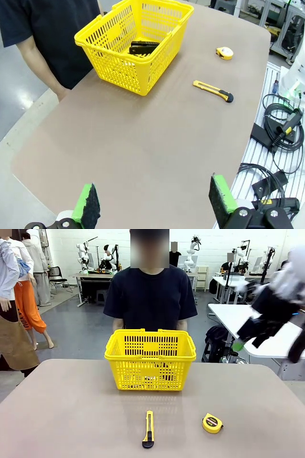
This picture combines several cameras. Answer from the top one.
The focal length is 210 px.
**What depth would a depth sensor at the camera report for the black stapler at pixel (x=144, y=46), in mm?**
768 millimeters

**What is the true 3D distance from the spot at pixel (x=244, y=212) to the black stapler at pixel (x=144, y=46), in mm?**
751 millimeters

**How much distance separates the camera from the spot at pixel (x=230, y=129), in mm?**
592 millimeters

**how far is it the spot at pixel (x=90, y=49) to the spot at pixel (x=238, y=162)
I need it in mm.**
521 millimeters

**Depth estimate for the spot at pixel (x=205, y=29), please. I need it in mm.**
891 millimeters

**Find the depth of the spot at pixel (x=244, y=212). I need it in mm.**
89 millimeters

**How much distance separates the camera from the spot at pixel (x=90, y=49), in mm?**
538 millimeters

